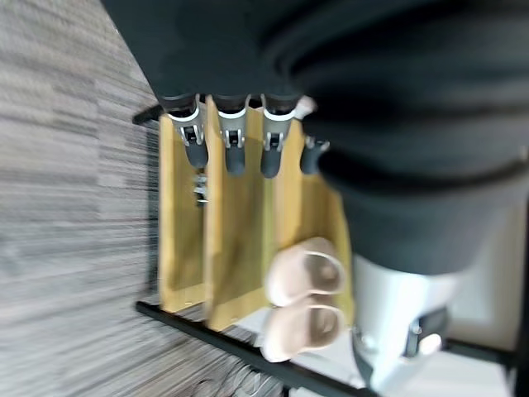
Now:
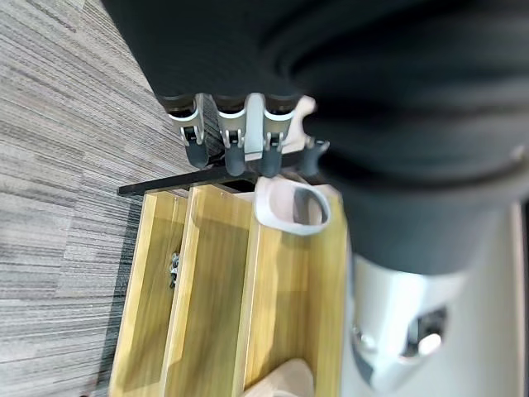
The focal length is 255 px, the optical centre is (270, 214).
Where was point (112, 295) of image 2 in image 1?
[146, 218]
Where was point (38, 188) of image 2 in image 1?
[61, 118]
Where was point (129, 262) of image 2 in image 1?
[155, 189]
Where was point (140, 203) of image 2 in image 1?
[156, 131]
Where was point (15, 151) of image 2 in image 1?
[33, 82]
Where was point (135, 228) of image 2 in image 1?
[154, 157]
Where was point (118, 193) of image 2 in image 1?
[133, 122]
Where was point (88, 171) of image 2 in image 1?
[101, 100]
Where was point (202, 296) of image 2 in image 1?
[230, 204]
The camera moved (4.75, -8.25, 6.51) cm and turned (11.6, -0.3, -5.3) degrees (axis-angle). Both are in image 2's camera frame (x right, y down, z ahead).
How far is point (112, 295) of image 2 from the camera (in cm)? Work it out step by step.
Same point in image 1: (146, 218)
Lens distortion: small
Corrected for the turn = (146, 218) rotated by (-11.6, 0.3, 5.3) degrees = (143, 259)
Disparity in y = 259 - 295 = -36 px
Pixels from centre = 259 - 214 = 45 px
Depth = (focal length * move down - pixels from centre * move ahead) / disparity = (255 * (-8.25) - 45 * 6.51) / (-36) = (-2103.75 - 292.95) / (-36) = -2396.7 / (-36) = 66.6 cm
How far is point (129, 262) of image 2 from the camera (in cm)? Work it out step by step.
Same point in image 1: (155, 189)
Lens distortion: small
Corrected for the turn = (155, 189) rotated by (-11.6, 0.3, 5.3) degrees = (157, 230)
Disparity in y = 230 - 262 = -32 px
Pixels from centre = 230 - 214 = 16 px
Depth = (focal length * move down - pixels from centre * move ahead) / disparity = (255 * (-8.25) - 16 * 6.51) / (-32) = (-2103.75 - 104.16) / (-32) = -2207.91 / (-32) = 69.0 cm
